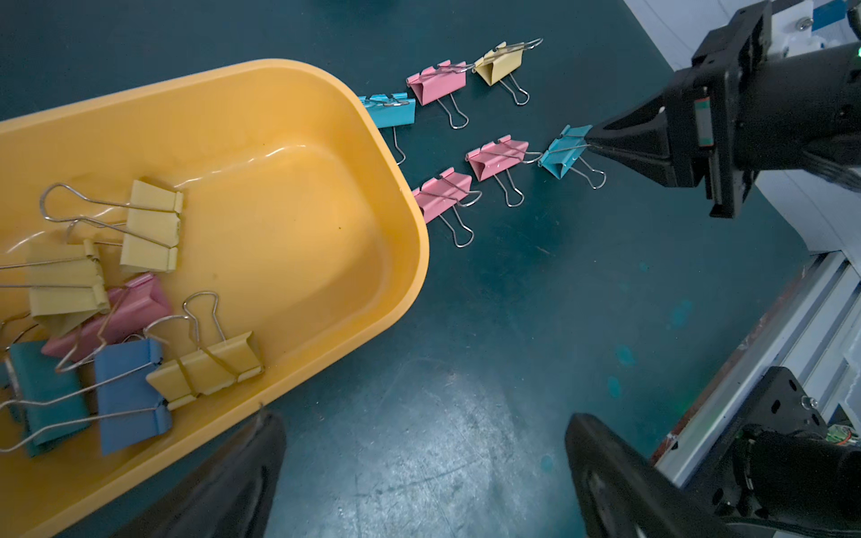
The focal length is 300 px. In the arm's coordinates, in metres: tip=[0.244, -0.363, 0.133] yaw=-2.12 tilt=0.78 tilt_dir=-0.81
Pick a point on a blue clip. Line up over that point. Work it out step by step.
Blue clip: at (127, 396)
Going straight down, the gripper lands at: (382, 388)
Error right in the image: about -0.138 m
Error up in the image: about 0.002 m
Image right, in the arm's axes = (cos(yaw), sin(yaw)) = (cos(-2.12), sin(-2.12)) = (-0.522, -0.853)
Image up, in the arm's axes = (-sin(yaw), cos(yaw)) = (0.853, -0.522)
Move = error right * image right + error up * image up = -0.138 * (-0.522, -0.853) + 0.002 * (0.853, -0.522) = (0.074, 0.117) m
New position = tip + move = (0.244, -0.363) + (0.074, 0.117) = (0.318, -0.246) m
Length of the move = sqrt(0.074^2 + 0.117^2) = 0.138 m
Lined up before moving (within 0.02 m)? 0.138 >= 0.02, so no
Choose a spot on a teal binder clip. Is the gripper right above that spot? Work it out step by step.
Teal binder clip: at (390, 109)
Going straight down, the gripper lands at: (382, 388)
Error right in the image: about -0.002 m
Error up in the image: about 0.203 m
Image right, in the arm's axes = (cos(yaw), sin(yaw)) = (cos(-2.12), sin(-2.12)) = (-0.522, -0.853)
Image up, in the arm's axes = (-sin(yaw), cos(yaw)) = (0.853, -0.522)
Move = error right * image right + error up * image up = -0.002 * (-0.522, -0.853) + 0.203 * (0.853, -0.522) = (0.174, -0.104) m
New position = tip + move = (0.244, -0.363) + (0.174, -0.104) = (0.418, -0.467) m
Length of the move = sqrt(0.174^2 + (-0.104)^2) = 0.203 m
Lined up (within 0.02 m)? 0.203 >= 0.02, so no
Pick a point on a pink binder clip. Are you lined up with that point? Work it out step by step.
Pink binder clip: at (437, 81)
Going straight down, the gripper lands at: (382, 388)
Error right in the image: about 0.040 m
Error up in the image: about 0.240 m
Image right, in the arm's axes = (cos(yaw), sin(yaw)) = (cos(-2.12), sin(-2.12)) = (-0.522, -0.853)
Image up, in the arm's axes = (-sin(yaw), cos(yaw)) = (0.853, -0.522)
Move = error right * image right + error up * image up = 0.040 * (-0.522, -0.853) + 0.240 * (0.853, -0.522) = (0.184, -0.159) m
New position = tip + move = (0.244, -0.363) + (0.184, -0.159) = (0.428, -0.522) m
Length of the move = sqrt(0.184^2 + (-0.159)^2) = 0.243 m
Lined up (within 0.02 m)? 0.243 >= 0.02, so no
